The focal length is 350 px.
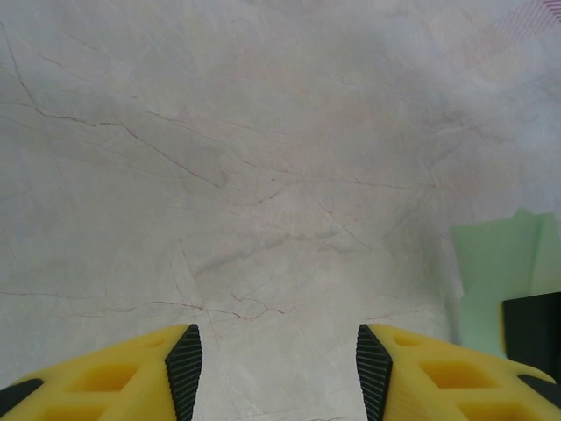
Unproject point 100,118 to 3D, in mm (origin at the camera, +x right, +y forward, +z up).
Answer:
(-87, 170, 46)

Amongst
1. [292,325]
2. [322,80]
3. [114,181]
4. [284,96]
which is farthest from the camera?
[322,80]

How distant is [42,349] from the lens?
0.142 meters

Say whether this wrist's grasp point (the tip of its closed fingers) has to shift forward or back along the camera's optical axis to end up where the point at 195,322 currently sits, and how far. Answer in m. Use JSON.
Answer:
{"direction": "forward", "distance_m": 0.085}

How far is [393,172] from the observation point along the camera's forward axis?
284 millimetres

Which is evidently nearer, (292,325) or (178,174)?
(178,174)

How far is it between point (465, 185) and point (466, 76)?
0.133 metres

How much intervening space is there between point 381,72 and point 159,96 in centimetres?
20.0

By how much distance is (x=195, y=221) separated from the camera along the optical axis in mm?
187

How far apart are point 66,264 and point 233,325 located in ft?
0.290

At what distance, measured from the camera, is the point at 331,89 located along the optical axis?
0.858ft

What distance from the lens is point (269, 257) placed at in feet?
0.683

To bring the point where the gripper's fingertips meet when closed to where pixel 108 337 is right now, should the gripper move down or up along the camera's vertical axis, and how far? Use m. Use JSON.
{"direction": "down", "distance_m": 0.022}

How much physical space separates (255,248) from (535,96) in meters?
0.504

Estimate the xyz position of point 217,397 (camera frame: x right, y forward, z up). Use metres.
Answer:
(-0.030, 0.178, -0.097)

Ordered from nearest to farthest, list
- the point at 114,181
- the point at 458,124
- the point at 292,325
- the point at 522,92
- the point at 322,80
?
the point at 114,181, the point at 292,325, the point at 322,80, the point at 458,124, the point at 522,92

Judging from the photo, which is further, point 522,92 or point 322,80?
point 522,92

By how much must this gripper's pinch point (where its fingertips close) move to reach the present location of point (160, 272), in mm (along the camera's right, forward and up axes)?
(-58, 80, 5)

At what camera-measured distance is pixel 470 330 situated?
0.279 meters

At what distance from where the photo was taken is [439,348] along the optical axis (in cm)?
7.3

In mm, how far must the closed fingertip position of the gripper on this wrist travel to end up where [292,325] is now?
121

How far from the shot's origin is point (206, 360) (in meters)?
0.178

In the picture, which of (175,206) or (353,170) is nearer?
(175,206)

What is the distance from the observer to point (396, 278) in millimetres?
265

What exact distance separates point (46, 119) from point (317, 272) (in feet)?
0.561

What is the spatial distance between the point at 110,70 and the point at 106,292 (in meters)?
0.112

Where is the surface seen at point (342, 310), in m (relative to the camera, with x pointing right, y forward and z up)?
(0.045, 0.231, -0.066)
